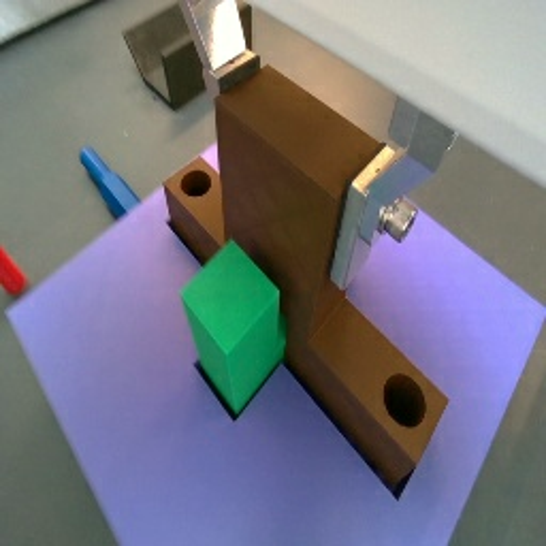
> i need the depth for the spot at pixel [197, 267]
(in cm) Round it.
Roughly 21 centimetres from the viewpoint.
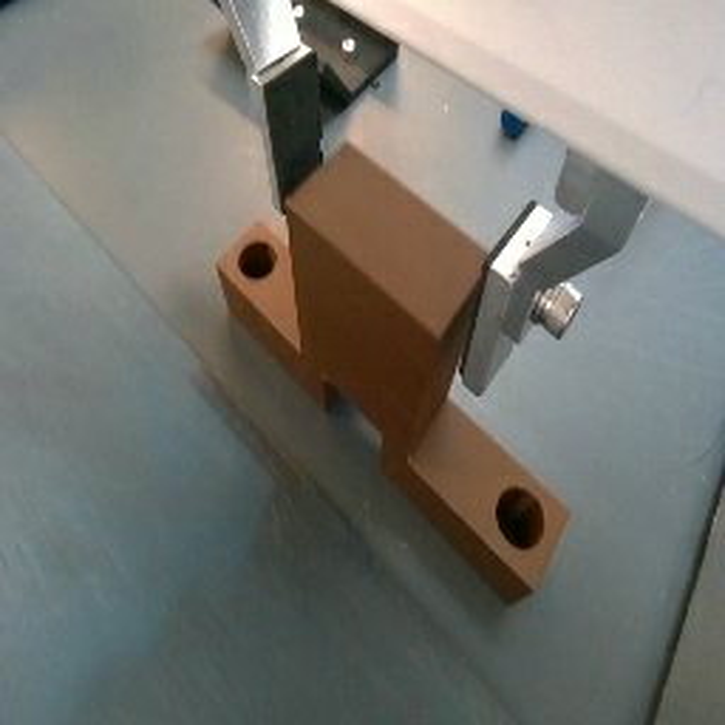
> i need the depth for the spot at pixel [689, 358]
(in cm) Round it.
Roughly 24 centimetres from the viewpoint.
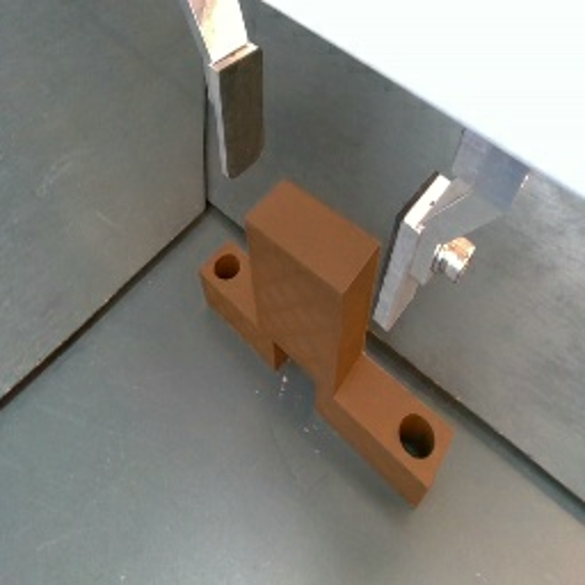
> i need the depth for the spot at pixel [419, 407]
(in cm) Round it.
Roughly 20 centimetres from the viewpoint.
